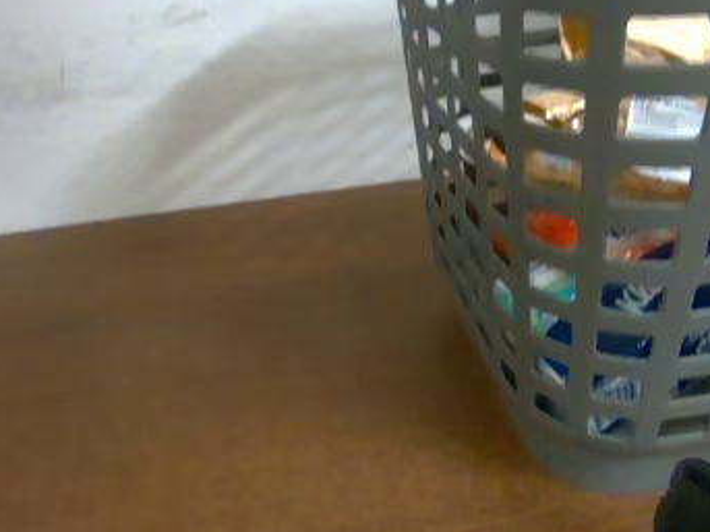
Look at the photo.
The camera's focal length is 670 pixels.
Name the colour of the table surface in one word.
Brown
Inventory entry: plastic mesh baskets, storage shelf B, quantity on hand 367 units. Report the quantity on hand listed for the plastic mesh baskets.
The quantity on hand is 367 units.
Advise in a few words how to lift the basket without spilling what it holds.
Keep it upright and lift slowly.
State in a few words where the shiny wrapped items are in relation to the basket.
Inside the basket.
what's the real distance the point at (369, 36) to the point at (479, 501)
That's roughly 15.6 inches.
